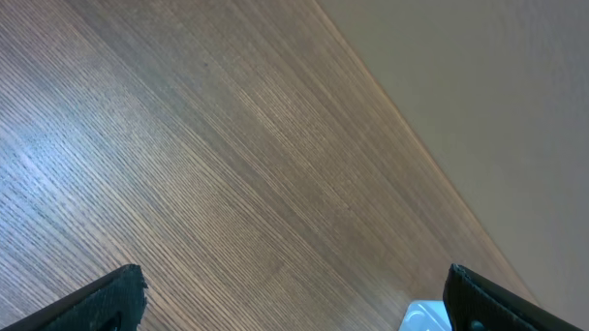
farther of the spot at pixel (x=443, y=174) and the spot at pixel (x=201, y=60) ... The spot at pixel (x=443, y=174).
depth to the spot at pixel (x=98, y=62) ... 26.2 centimeters.
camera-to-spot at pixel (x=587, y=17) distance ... 28.8 centimeters.
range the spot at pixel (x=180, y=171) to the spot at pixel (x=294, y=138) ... 12.8 centimeters.
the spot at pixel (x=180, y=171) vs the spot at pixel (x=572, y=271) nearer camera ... The spot at pixel (x=180, y=171).
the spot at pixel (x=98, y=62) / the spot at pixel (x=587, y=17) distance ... 43.8 centimeters.
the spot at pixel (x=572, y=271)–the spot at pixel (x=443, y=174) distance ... 22.4 centimeters.
